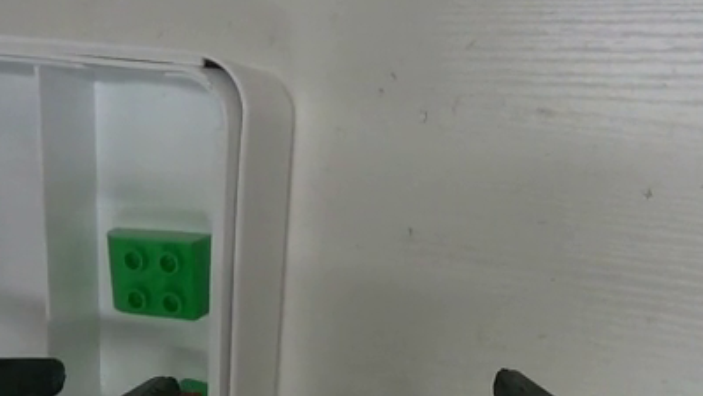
(1) If this photo were flipped left to right, which half would the square green brick at x=159, y=266 appear in, left or right?
[A] left [B] right
Solution: [B]
(2) Scanning the image from right to left, would you reach the square green brick at x=159, y=266 after or before the gripper?
[A] after [B] before
Solution: [A]
